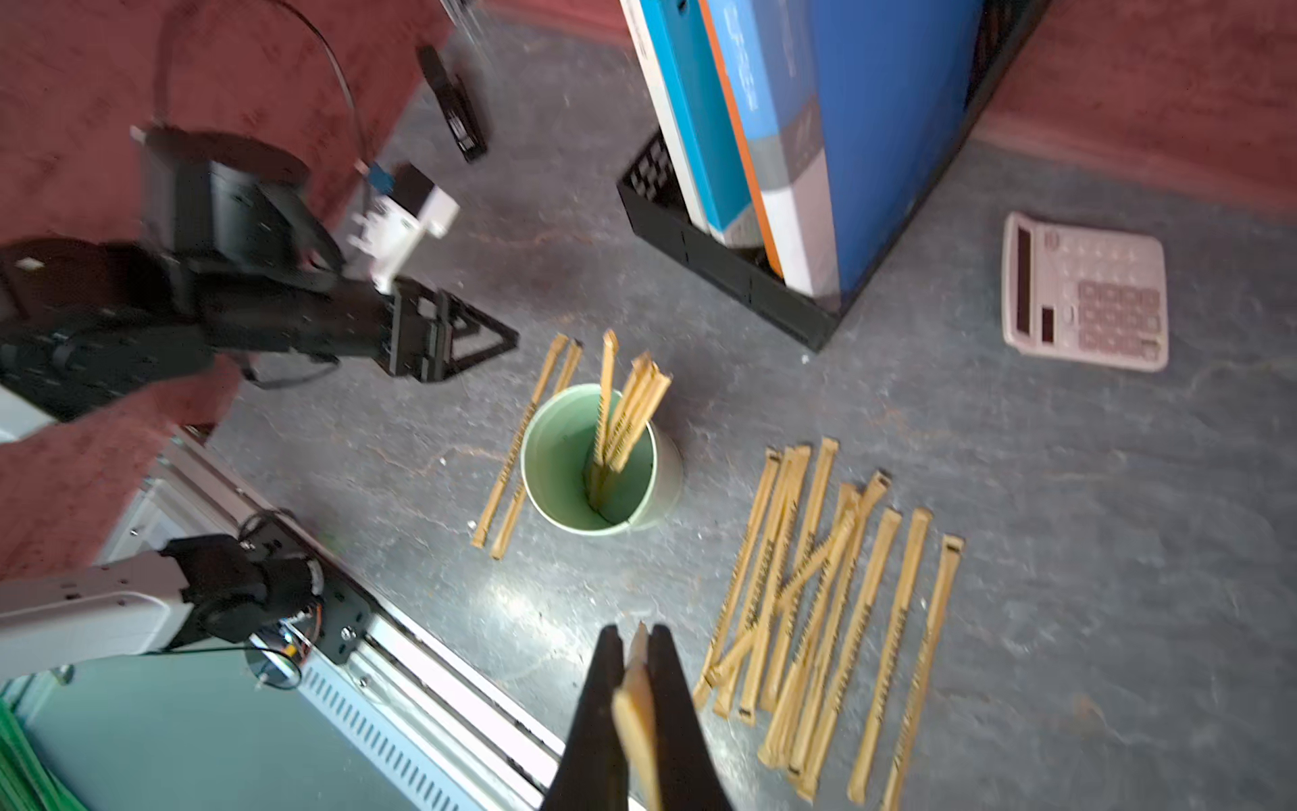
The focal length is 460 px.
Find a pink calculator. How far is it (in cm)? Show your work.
Pixel: (1083, 277)
Edges: (1002, 280), (1166, 304)
Apparent size = √((1166 - 1002)² + (304 - 280)²) = 166 px
True size ≈ 14.6 cm
Distance = focal length · true size / apparent size = 460 · 14.6 / 166 = 40.5 cm
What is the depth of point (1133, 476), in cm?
39.6
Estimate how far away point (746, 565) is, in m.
0.443
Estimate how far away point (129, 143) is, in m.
0.489
